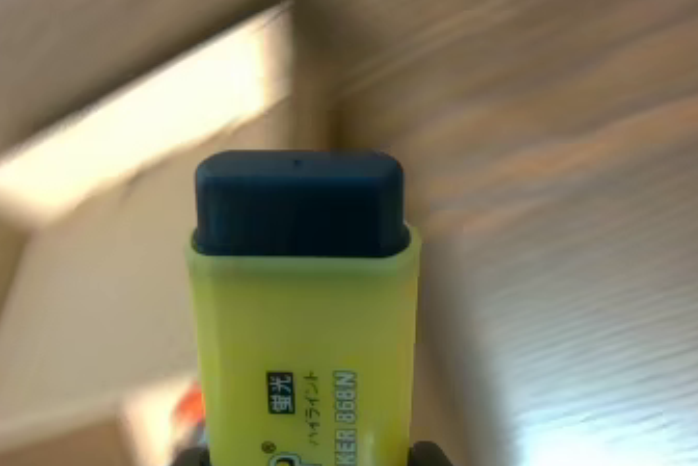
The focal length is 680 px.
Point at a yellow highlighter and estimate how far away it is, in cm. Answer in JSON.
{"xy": [304, 242], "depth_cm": 7.0}
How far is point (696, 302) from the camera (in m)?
0.265
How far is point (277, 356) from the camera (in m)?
0.073
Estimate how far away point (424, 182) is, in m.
0.302
